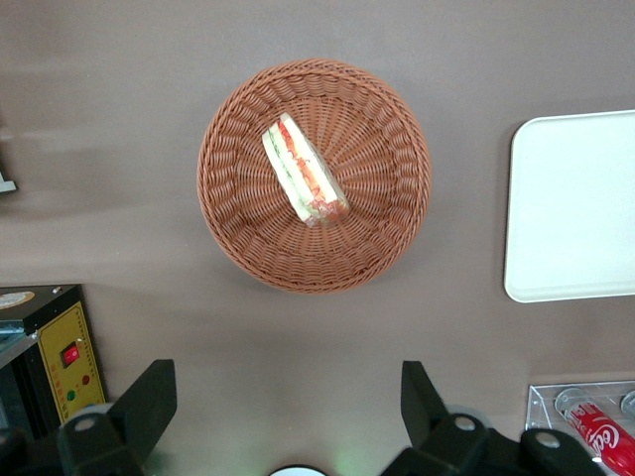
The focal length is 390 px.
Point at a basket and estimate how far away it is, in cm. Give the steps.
Position in the image: (367, 134)
Edges: (314, 59), (314, 293)
Apparent size = 293 - 59 = 234 px
Actual size ~ 29.0 cm
Distance from the camera = focal length * actual size / apparent size = 390 * 29.0 / 234 = 48.3 cm
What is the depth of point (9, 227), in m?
0.558
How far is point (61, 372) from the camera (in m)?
0.522
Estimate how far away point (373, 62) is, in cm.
49.2
